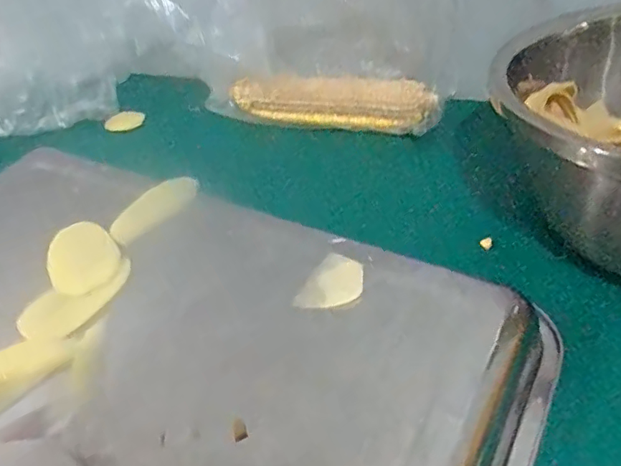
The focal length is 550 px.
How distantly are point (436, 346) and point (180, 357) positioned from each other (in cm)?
14.5

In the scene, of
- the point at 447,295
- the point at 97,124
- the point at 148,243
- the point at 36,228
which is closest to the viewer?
the point at 447,295

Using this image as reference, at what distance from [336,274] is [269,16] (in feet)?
1.104

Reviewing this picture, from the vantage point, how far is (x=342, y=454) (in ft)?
0.864

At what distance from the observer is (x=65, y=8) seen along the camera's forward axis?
26.26 inches

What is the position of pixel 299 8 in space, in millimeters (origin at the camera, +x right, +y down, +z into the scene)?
(-11, -226, 555)

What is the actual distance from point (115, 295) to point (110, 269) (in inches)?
1.05

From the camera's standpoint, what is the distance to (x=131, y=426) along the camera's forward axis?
0.932 ft

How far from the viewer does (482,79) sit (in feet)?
1.874

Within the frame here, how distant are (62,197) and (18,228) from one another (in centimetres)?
4.3

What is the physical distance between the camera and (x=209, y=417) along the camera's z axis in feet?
0.942

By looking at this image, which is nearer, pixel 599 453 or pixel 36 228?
pixel 599 453

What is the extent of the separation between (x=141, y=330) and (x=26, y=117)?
0.388m

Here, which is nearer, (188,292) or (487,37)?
(188,292)

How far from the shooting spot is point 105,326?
337mm

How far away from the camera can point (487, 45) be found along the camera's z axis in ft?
1.816

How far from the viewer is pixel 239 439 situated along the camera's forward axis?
0.910ft

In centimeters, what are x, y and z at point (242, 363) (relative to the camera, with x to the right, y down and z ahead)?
(-3.8, 7.4, 31.0)

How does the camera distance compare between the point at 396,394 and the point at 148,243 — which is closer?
the point at 396,394

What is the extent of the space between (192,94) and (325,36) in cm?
15.9

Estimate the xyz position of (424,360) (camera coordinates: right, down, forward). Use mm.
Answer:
(61, 69, 295)

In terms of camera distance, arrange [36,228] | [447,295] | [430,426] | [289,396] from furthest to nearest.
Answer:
[36,228], [447,295], [289,396], [430,426]

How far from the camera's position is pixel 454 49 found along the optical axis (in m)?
0.556
